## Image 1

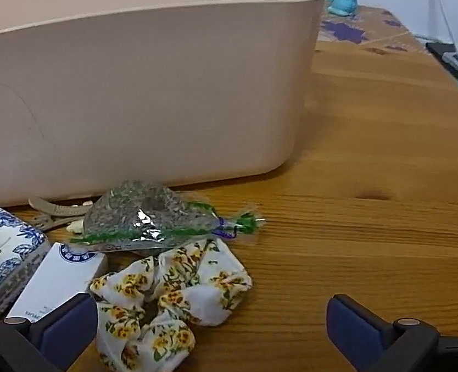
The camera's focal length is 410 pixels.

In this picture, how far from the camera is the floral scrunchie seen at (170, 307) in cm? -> Its depth is about 16.6 centimeters.
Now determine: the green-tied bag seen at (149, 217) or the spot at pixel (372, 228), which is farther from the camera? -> That's the spot at pixel (372, 228).
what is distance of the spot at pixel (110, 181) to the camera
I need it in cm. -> It's about 22.4 centimeters away.
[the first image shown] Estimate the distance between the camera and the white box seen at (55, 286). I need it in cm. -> 17.5 centimeters, roughly.
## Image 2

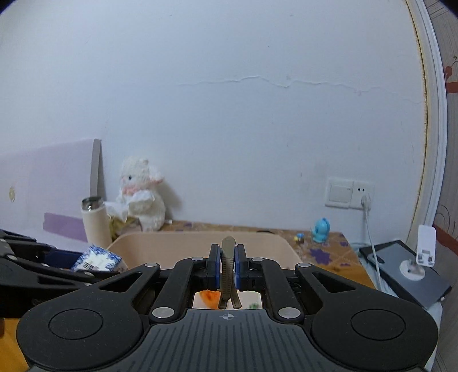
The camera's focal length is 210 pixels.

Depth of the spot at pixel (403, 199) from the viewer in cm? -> 56.2 centimeters.
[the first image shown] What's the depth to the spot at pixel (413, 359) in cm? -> 7.2 centimeters from the camera.
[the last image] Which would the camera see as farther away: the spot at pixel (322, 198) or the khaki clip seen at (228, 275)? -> The spot at pixel (322, 198) sits farther back.
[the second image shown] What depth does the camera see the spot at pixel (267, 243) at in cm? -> Looks like 37.3 centimeters.
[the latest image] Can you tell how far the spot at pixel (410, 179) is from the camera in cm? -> Maybe 53.6 centimeters.
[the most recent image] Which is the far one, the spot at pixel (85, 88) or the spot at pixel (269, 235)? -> The farther one is the spot at pixel (85, 88).
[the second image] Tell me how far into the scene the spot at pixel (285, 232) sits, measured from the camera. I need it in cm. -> About 64.0 centimeters.
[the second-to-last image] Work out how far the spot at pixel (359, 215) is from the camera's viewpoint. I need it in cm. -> The spot at pixel (359, 215) sits about 23.7 centimeters away.
